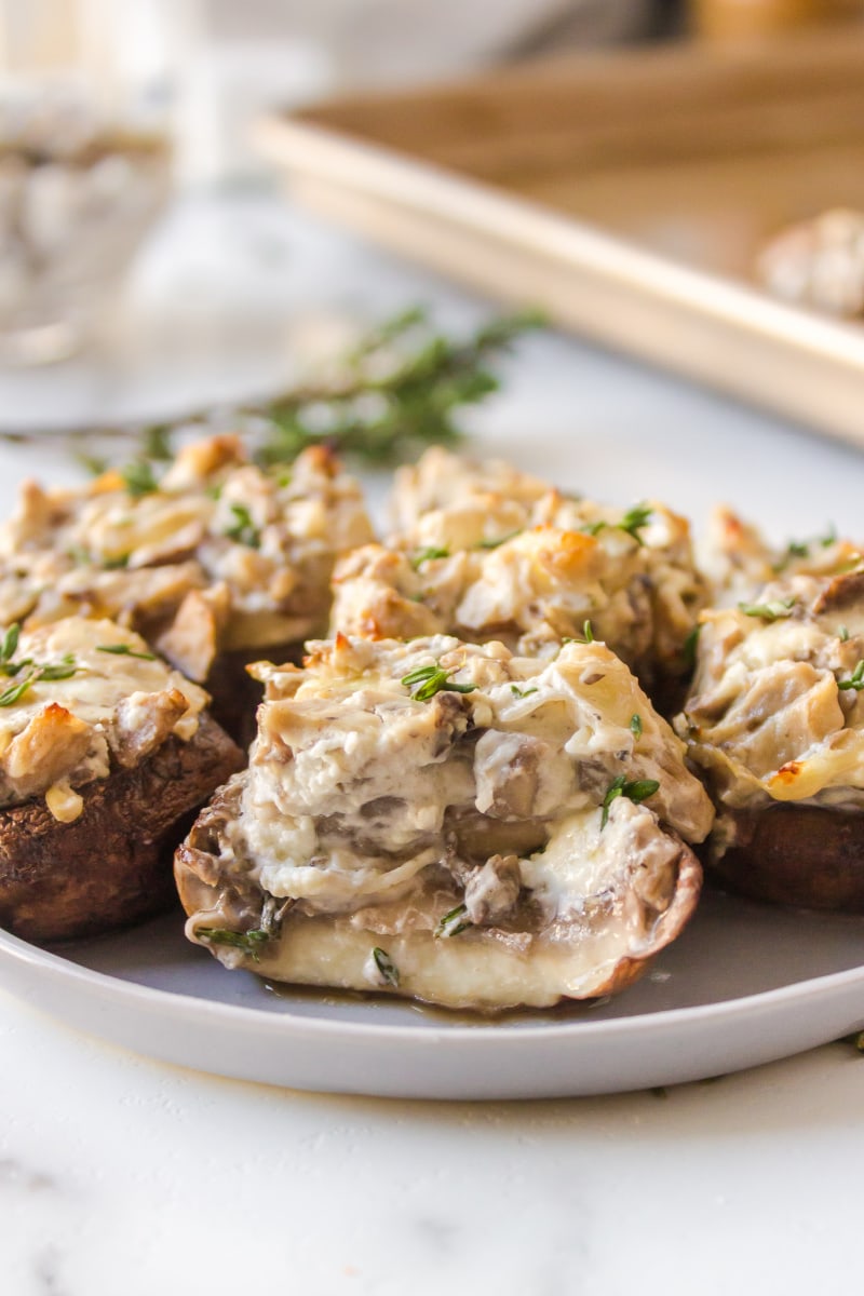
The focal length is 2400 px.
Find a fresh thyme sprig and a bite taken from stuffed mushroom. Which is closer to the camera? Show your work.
Fresh thyme sprig: pixel (342, 408), depth: about 37.5 cm
Bite taken from stuffed mushroom: pixel (450, 825), depth: about 22.5 cm
Compare the depths: 22.5 < 37.5
Closer: bite taken from stuffed mushroom
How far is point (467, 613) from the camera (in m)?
0.247
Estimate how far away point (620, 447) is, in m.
0.392
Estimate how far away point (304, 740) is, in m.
0.223
